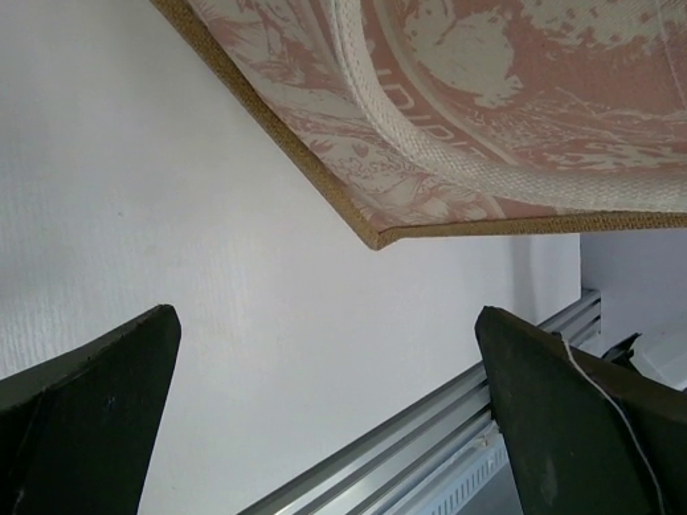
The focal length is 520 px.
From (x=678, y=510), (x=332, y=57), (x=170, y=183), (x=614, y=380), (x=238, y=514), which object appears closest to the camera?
(x=678, y=510)

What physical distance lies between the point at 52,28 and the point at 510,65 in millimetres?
204

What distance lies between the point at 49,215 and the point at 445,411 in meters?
0.402

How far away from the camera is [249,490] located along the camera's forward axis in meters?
0.331

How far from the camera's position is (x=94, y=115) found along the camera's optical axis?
25.0 centimetres

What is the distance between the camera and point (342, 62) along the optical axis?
7.32 inches

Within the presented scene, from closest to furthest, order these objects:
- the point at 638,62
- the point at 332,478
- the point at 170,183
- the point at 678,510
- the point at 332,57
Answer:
the point at 678,510
the point at 638,62
the point at 332,57
the point at 170,183
the point at 332,478

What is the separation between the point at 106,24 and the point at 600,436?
0.898 feet

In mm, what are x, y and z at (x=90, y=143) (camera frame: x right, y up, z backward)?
(-124, 56, -249)

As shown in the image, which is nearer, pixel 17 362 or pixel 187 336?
pixel 17 362

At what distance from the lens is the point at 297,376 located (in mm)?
360

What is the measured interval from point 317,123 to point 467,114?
0.103 meters

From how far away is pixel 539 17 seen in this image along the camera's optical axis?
0.153 m

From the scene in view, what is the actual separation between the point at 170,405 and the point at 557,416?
239mm

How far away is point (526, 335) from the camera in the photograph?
4.60 inches

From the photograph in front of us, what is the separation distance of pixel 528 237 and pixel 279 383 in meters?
0.428

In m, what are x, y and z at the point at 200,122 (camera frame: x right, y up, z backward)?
(-0.082, 0.078, -0.295)

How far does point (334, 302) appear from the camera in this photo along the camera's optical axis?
0.386m

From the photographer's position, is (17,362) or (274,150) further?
(274,150)

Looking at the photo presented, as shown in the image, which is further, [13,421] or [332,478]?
[332,478]

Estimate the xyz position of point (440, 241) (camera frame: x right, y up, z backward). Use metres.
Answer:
(0.092, 0.015, -0.496)

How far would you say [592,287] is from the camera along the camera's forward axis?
879mm

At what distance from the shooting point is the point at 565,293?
763mm
